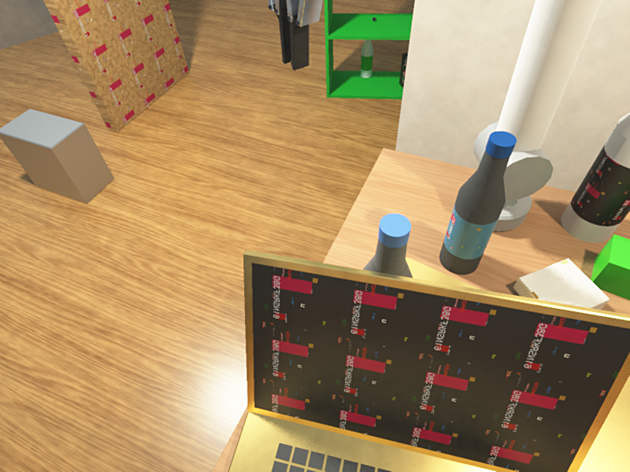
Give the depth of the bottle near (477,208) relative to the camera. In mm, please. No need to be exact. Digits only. 531
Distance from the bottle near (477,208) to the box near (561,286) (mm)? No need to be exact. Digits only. 181
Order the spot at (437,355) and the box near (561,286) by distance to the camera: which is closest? spot at (437,355)
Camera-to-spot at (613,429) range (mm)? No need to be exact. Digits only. 485
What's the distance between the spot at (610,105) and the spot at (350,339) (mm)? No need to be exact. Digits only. 706
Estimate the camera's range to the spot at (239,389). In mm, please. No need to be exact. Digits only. 1168
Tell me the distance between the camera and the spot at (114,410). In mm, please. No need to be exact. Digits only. 1145
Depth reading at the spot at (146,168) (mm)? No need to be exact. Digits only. 1812
